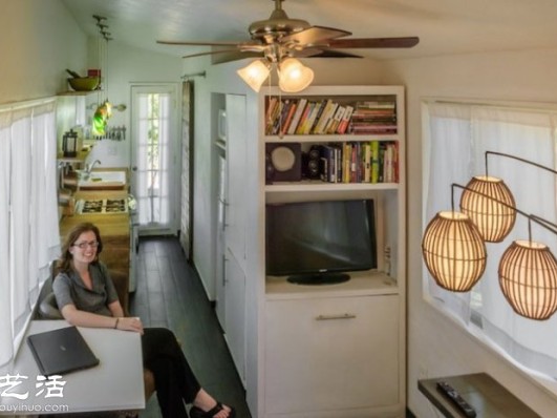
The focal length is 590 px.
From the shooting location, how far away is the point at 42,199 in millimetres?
3823

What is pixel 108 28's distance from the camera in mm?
6503

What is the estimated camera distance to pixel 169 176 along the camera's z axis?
339 inches

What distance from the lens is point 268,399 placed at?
3640 mm

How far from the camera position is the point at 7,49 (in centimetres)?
271

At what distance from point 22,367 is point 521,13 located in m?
2.58

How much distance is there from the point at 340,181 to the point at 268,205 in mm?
477

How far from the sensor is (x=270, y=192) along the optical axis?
12.4ft

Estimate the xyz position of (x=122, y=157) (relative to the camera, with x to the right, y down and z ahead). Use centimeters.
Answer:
(-221, -74, 826)

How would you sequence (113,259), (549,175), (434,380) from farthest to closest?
1. (113,259)
2. (434,380)
3. (549,175)

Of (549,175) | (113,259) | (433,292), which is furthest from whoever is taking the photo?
(113,259)

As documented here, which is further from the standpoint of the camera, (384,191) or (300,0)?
(384,191)

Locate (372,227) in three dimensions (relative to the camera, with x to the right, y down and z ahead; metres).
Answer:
(0.62, 0.12, 3.85)

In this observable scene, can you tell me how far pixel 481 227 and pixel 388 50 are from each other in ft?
5.42

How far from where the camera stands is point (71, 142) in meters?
4.75

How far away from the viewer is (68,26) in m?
5.31

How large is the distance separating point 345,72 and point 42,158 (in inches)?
81.2

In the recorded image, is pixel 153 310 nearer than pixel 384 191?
No

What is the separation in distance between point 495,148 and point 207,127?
11.6ft

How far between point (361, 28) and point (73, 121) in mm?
4022

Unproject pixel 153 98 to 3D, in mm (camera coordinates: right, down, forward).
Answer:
(-1781, -1579, 8334)

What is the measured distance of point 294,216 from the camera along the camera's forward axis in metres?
3.72
